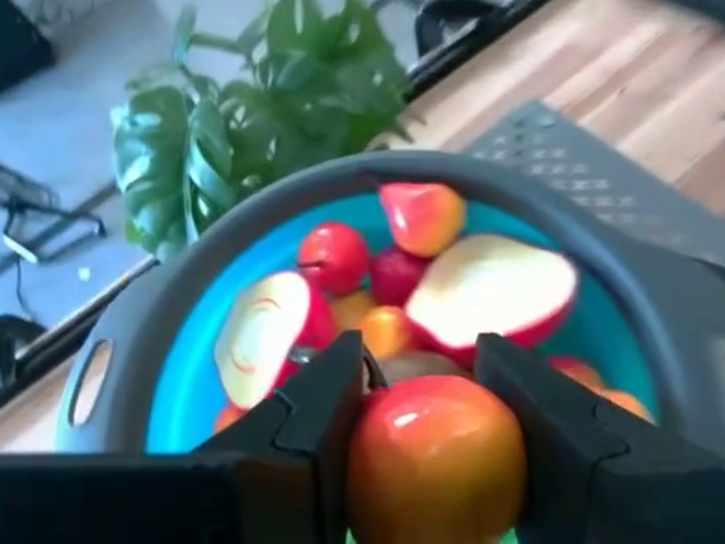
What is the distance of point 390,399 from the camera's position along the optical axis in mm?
80

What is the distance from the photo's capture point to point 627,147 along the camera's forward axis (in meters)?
0.45

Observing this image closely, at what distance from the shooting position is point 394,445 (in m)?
0.07

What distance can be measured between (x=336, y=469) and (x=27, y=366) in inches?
19.99

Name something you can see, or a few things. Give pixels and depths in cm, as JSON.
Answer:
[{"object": "orange-red fruit", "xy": [434, 455], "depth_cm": 7.1}]

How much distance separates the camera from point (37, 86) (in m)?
2.19

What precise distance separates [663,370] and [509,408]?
0.318ft

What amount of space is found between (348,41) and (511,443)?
0.27m

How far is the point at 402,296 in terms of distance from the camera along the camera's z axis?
0.674ft

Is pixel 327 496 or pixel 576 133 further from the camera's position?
pixel 576 133

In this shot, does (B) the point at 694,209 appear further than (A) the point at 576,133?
No

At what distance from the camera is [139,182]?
26.9 cm

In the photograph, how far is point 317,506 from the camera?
63mm

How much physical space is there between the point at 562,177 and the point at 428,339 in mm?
169

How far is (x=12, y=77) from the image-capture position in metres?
2.17

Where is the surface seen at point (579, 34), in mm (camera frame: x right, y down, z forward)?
(235, -257, 522)

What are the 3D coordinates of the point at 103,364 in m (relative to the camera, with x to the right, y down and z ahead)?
(-0.106, 0.038, 0.201)

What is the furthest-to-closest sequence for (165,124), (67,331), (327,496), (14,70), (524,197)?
(14,70) > (67,331) > (165,124) > (524,197) > (327,496)
